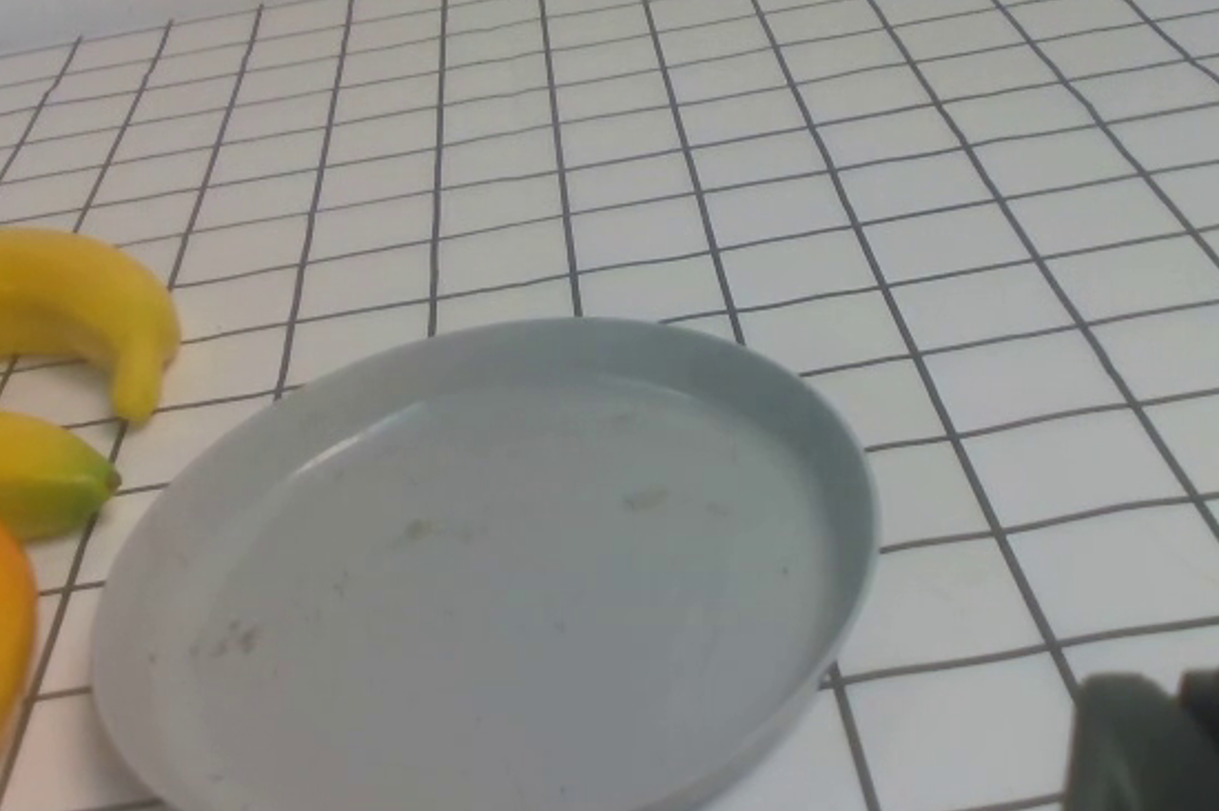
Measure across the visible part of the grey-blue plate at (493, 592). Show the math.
Physical size ~ 18.8 cm
Edge pixels: (116, 751), (863, 453)
Size in the image = sqrt((863 - 116)**2 + (751 - 453)**2) = 804 px
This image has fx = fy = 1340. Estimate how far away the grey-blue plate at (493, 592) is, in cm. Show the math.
Depth = focal length * physical size / size in the image = 1340 * 18.8 / 804 = 31.3 cm
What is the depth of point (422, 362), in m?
0.40
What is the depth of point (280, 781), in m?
0.30
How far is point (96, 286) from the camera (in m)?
0.43
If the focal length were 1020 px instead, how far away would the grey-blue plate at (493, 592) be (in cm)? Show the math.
Depth = focal length * physical size / size in the image = 1020 * 18.8 / 804 = 23.9 cm
